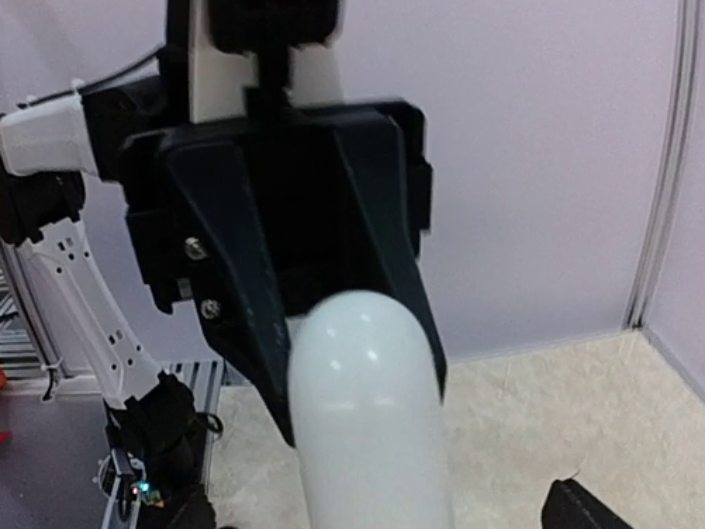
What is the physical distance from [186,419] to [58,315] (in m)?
0.344

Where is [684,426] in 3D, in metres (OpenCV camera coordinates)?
(0.461, 0.228, 0.531)

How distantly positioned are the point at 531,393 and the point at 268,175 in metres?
0.607

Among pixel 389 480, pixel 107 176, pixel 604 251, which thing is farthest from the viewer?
pixel 604 251

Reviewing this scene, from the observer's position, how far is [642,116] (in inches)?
24.07

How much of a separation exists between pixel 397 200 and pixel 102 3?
0.563 meters

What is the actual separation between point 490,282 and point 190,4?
612mm

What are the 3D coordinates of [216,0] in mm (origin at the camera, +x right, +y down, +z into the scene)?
(-33, -63, 101)

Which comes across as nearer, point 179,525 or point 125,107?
point 179,525

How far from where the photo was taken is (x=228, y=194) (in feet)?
0.366

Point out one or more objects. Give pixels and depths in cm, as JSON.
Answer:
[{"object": "case", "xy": [372, 452], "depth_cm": 6.5}]

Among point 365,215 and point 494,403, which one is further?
point 494,403

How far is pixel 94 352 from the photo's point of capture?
1.402 feet

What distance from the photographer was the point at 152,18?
0.491 metres

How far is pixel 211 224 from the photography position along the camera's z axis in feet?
0.348

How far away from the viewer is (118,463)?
1.373 ft

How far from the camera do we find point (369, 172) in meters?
0.119

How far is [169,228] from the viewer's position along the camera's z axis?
0.150 meters
